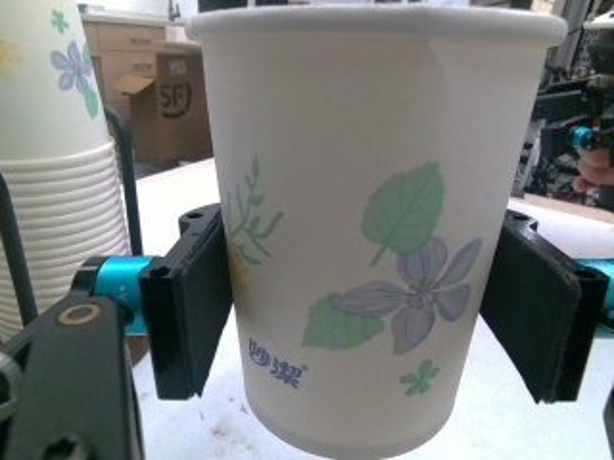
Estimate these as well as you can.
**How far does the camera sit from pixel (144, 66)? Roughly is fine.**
274 cm

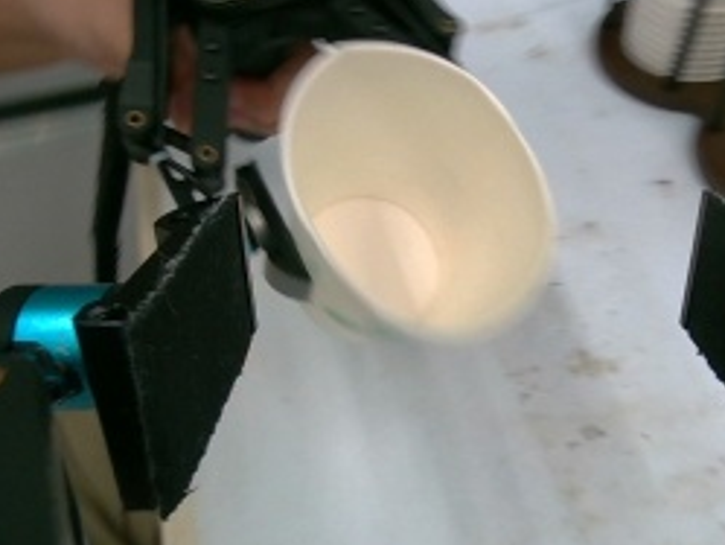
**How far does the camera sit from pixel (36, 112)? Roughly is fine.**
144 cm

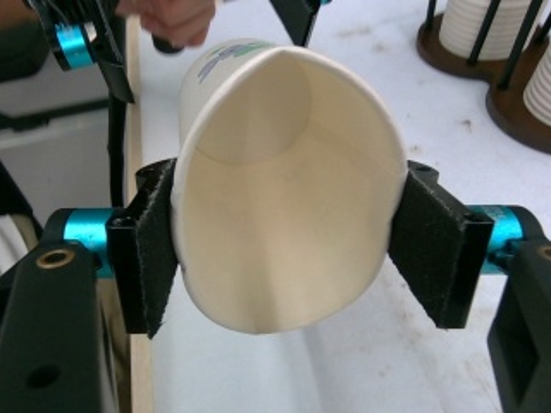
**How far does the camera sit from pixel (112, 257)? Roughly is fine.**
7 cm

